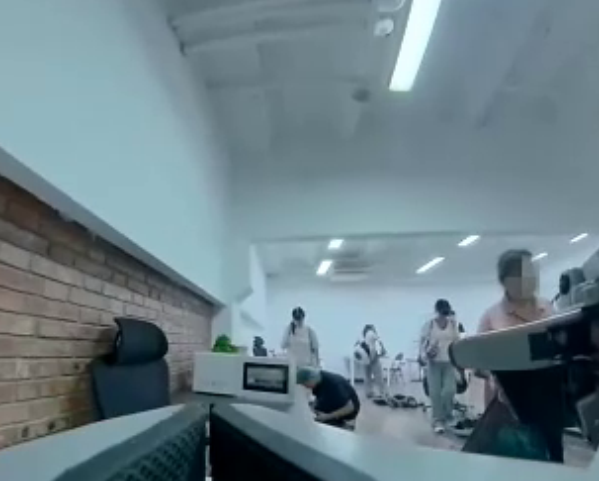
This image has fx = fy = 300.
<question>Depth estimate for the point at column 232, row 185, please. Report lengths in m. Round it. Number only.</question>
<answer>3.3</answer>
<question>Compare the depth of the point at column 48, row 107 and the point at column 443, row 218; which is closer to the camera?</question>
<answer>point at column 48, row 107</answer>
<question>Between the point at column 333, row 412 and the point at column 273, row 299, how much farther out is the latter (m)? Round it. Number only.</question>
<answer>2.9</answer>
<question>Is the point at column 418, row 212 more distant from the camera than 1 meter? (yes/no)</question>
<answer>Yes.</answer>
<question>Taking 7 meters as the threshold, is the point at column 250, row 218 beyond it from the camera? (yes/no)</question>
<answer>No.</answer>
